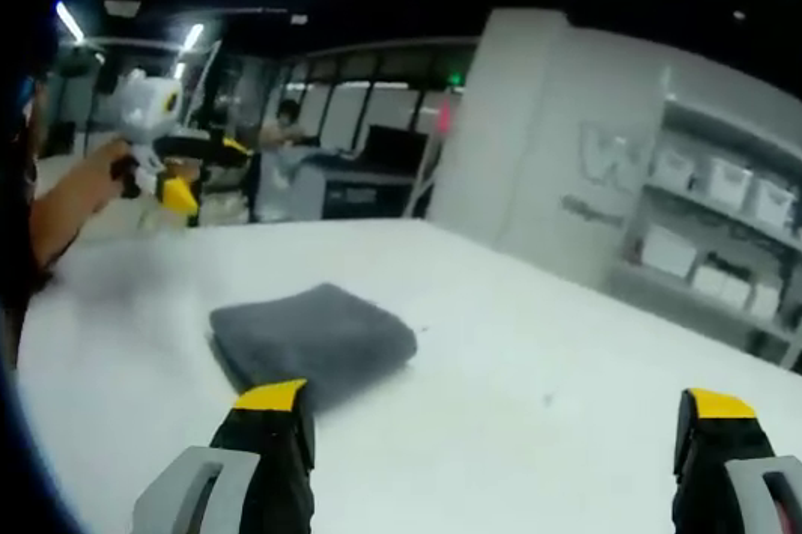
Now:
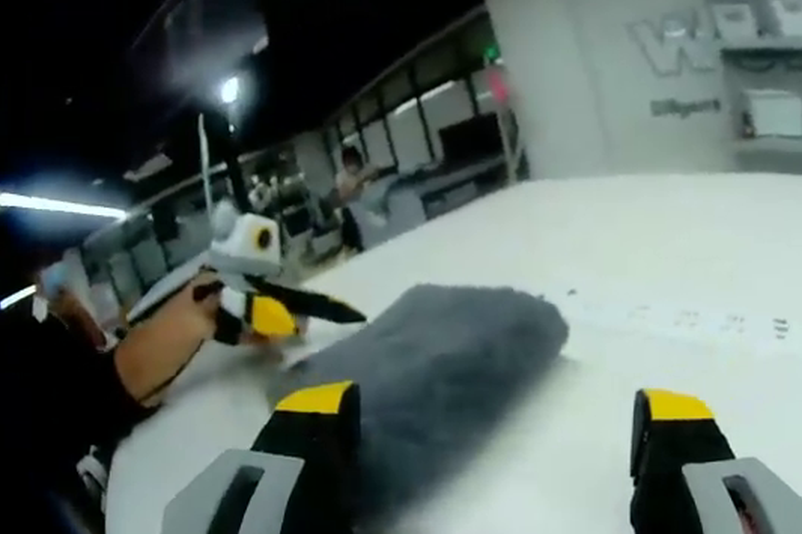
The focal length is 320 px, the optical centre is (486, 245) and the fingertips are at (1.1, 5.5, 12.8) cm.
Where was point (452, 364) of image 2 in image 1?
[334, 351]
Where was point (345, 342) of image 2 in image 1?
[259, 306]
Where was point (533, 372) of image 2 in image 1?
[382, 371]
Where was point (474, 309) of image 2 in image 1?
[367, 318]
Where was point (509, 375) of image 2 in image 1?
[367, 367]
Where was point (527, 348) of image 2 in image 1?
[385, 355]
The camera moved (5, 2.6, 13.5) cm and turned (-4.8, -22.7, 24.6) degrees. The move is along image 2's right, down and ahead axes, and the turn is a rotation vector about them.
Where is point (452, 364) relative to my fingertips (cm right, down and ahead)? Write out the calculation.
Match in image 1: (334, 351)
Lens distortion: too large to triangulate
Depth: about 17.2 cm
Right of the camera: about -1.9 cm
Down from the camera: about 6.7 cm
From the fingertips = (right, down, depth) - fingertips = (-1.9, 6.7, 17.2) - (1.1, 5.5, 12.8) = (-3.0, 1.2, 4.4) cm
Is that point where the fingertips would close? no
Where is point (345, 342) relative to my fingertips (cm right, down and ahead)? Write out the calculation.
Match in image 1: (259, 306)
Lens distortion: too large to triangulate
Depth: about 24.0 cm
Right of the camera: about -11.7 cm
Down from the camera: about 8.0 cm
From the fingertips = (right, down, depth) - fingertips = (-11.7, 8.0, 24.0) - (1.1, 5.5, 12.8) = (-12.8, 2.5, 11.2) cm
Is that point where the fingertips would close? no
